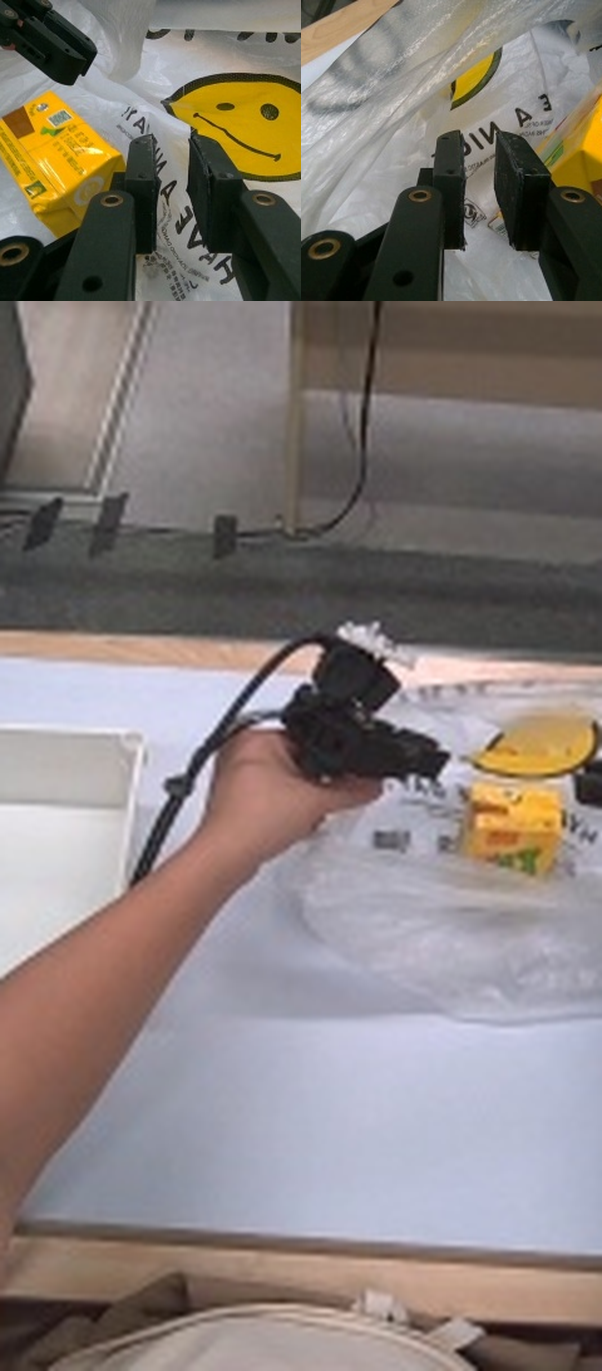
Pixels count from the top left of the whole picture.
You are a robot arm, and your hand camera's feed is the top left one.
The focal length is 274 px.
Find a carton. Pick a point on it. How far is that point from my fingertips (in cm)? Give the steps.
Where the fingertips would meet: pixel (177, 166), depth: about 11.2 cm
Carton: pixel (53, 155), depth: about 11.1 cm
Forward = object depth - fingertip depth = 11.1 - 11.2 = -0.1 cm
Right of the fingertips: about -5.1 cm
Down from the fingertips: about -0.4 cm
Total distance = sqrt(forward^2 + right^2 + down^2) = sqrt((-0.1)^2 + (-5.1)^2 + (-0.4)^2) = 5.1 cm
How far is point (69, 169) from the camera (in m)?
0.107
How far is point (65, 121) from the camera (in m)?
0.125
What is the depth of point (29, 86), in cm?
34.2
